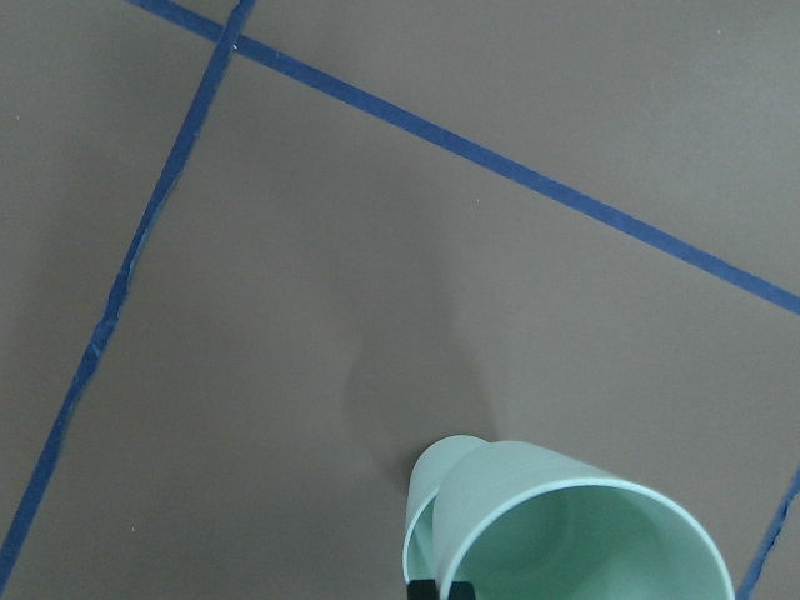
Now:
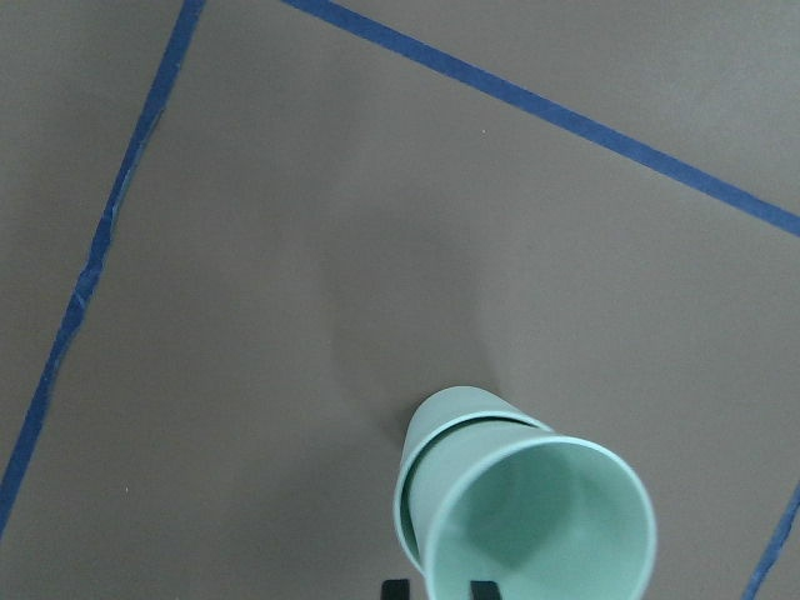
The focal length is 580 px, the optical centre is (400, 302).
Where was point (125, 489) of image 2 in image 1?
[132, 529]
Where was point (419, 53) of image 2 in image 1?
[419, 127]
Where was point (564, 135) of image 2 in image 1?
[551, 204]
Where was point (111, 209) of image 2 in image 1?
[128, 265]
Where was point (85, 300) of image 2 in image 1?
[100, 350]
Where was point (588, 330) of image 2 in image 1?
[572, 385]
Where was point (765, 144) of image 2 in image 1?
[737, 215]
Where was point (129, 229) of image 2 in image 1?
[144, 284]
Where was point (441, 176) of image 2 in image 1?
[438, 240]
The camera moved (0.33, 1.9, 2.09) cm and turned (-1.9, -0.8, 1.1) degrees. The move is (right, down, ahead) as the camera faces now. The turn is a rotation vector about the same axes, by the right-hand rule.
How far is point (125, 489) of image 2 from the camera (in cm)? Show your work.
Same point in image 1: (132, 529)
Lens distortion: small
Without the rotation = (132, 529) rotated by (1.9, 0.8, -1.1) degrees = (149, 511)
Parallax in x = 149 - 125 = 24 px
Pixels from centre = 149 - 400 = -251 px
Depth = (focal length * move right - pixels from centre * move ahead) / parallax = (580 * 0.33 - (-251) * 2.09) / 24 = (191.4 - (-524.59)) / 24 = 715.99 / 24 = 29.8 cm
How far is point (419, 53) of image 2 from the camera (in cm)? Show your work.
Same point in image 1: (419, 127)
Lens distortion: small
Without the rotation = (419, 127) rotated by (1.9, 0.8, -1.1) degrees = (424, 105)
Parallax in y = 105 - 53 = 52 px
Pixels from centre = 105 - 302 = -197 px
Depth = (focal length * move down - pixels from centre * move ahead) / parallax = (580 * 1.9 - (-197) * 2.09) / 52 = (1102 - (-411.73)) / 52 = 1513.73 / 52 = 29.1 cm
